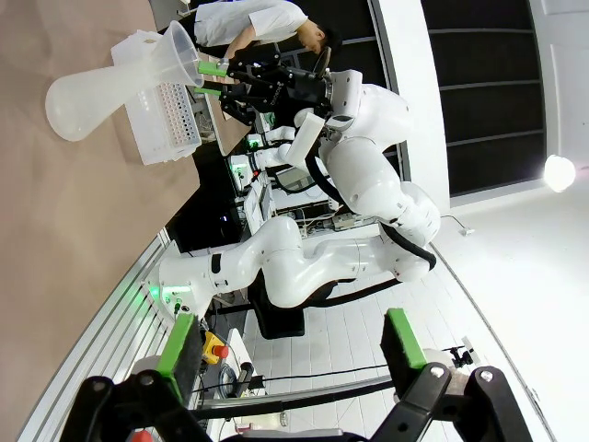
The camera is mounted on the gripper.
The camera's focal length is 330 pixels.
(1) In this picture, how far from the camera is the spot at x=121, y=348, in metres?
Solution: 0.62 metres
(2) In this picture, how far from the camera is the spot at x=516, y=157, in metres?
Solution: 4.39 metres
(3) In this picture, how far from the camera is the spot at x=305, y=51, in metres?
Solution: 4.20 metres
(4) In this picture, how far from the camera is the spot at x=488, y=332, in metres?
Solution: 2.45 metres
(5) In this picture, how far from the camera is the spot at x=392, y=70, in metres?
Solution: 4.04 metres
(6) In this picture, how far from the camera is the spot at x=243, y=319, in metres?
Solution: 3.49 metres
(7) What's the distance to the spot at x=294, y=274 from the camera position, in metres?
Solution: 0.75 metres
